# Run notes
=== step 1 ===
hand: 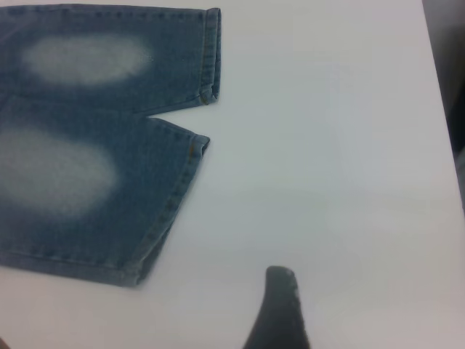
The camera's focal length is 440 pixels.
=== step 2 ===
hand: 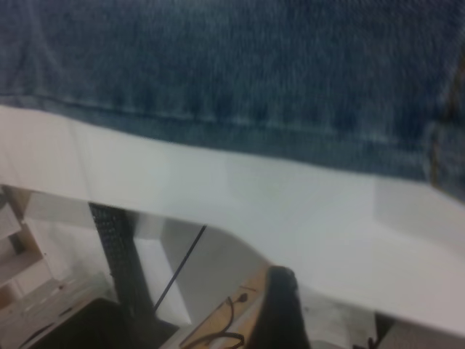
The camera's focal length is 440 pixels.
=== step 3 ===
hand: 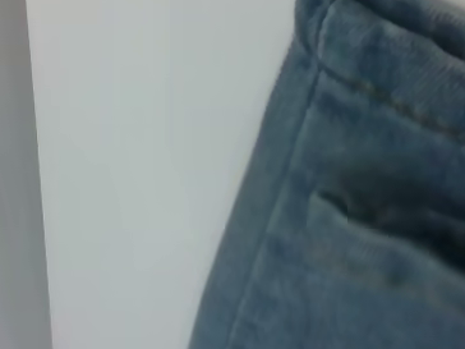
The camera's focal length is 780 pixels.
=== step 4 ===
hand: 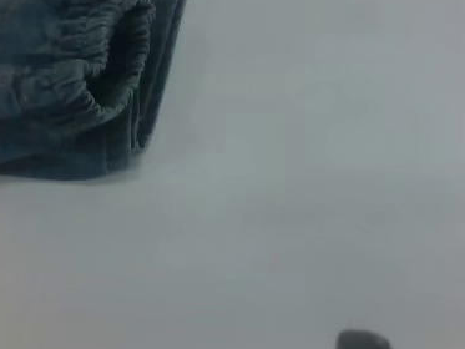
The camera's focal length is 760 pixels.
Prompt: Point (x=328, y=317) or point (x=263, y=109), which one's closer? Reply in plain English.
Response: Should be point (x=328, y=317).

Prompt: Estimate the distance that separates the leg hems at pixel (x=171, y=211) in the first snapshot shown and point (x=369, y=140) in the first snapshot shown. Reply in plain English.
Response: Around 23.9 cm.

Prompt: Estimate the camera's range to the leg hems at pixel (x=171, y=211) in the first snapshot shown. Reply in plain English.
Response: Its depth is about 46.8 cm.

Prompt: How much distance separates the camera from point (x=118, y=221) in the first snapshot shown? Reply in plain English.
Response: That's 46.1 cm.

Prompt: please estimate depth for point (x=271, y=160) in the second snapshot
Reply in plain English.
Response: About 19.1 cm from the camera.

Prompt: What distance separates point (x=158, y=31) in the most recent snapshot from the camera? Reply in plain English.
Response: It's about 56.8 cm away.

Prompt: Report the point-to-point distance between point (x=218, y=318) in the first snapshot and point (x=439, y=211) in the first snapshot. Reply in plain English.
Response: Approximately 24.9 cm.

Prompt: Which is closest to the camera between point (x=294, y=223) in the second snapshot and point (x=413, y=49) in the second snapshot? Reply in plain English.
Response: It's point (x=413, y=49) in the second snapshot.

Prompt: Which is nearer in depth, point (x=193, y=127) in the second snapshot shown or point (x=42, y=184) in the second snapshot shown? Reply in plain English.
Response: Point (x=193, y=127) in the second snapshot shown is closer to the camera.

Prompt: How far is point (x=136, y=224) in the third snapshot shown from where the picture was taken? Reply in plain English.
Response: About 32.4 cm.

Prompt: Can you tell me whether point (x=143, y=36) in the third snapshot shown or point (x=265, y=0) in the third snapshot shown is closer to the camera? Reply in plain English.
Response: Going with point (x=265, y=0) in the third snapshot shown.

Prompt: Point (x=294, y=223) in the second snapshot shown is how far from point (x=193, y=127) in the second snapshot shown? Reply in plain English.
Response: Close to 6.3 cm.

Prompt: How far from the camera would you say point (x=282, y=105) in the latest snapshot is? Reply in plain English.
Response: Roughly 52.3 cm.

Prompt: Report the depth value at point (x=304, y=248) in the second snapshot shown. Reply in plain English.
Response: 20.1 cm.

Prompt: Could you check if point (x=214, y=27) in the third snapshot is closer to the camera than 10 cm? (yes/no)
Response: No.

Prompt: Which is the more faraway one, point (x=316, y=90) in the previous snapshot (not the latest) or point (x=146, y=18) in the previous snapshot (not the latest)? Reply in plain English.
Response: Probably point (x=146, y=18) in the previous snapshot (not the latest).

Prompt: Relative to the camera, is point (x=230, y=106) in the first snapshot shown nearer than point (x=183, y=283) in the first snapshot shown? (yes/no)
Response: No.

